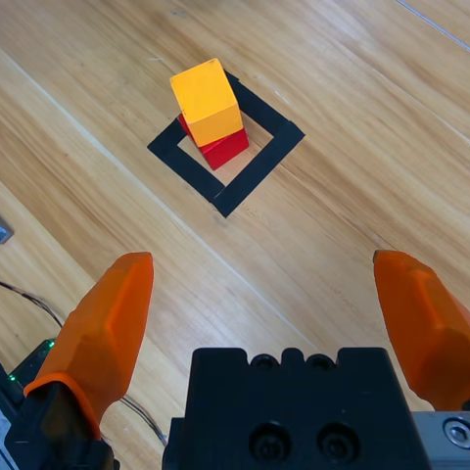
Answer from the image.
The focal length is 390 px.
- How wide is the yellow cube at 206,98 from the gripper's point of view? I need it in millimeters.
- 38 mm
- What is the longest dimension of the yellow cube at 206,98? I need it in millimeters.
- 54 mm
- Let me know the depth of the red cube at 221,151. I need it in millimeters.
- 319 mm
